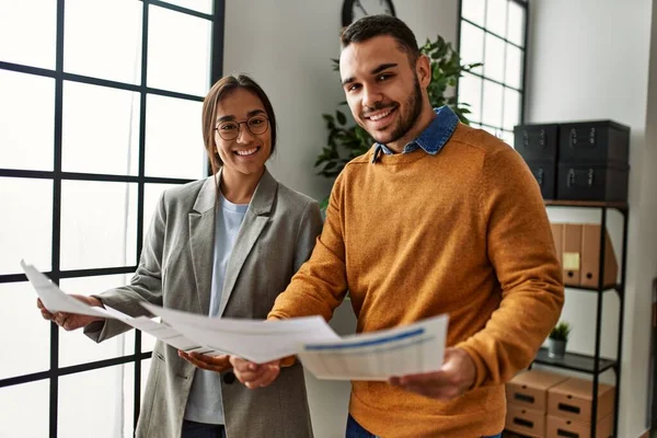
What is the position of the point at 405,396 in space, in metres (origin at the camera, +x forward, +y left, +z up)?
(1.12, -0.15, -0.35)

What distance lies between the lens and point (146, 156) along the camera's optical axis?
1942mm

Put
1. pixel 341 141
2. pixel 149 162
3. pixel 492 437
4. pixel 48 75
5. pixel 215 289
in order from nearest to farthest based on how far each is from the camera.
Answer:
pixel 492 437 < pixel 215 289 < pixel 48 75 < pixel 149 162 < pixel 341 141

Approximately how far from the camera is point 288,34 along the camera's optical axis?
2271mm

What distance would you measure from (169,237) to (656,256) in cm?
343

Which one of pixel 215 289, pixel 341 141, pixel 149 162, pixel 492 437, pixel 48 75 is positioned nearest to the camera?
pixel 492 437

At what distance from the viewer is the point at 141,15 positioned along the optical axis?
74.4 inches

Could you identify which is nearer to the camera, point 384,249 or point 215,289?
point 384,249

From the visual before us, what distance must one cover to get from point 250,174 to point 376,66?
49 cm

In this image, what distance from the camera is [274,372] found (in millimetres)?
1012

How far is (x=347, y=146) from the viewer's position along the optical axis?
7.86 ft

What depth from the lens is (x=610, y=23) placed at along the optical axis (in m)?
3.62

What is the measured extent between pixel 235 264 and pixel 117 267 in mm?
704

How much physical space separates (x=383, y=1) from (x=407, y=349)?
237 centimetres

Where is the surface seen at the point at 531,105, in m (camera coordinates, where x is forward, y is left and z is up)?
(4.05, -1.44, 0.81)

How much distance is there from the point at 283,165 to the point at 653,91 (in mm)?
2557

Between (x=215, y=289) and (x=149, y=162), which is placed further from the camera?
(x=149, y=162)

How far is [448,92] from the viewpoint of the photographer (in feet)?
10.5

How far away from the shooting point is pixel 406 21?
2891 millimetres

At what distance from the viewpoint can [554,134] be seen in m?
3.28

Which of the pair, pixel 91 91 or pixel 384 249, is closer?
pixel 384 249

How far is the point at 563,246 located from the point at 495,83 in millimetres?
1223

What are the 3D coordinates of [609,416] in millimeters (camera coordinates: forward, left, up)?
(3307, -1628, -1146)
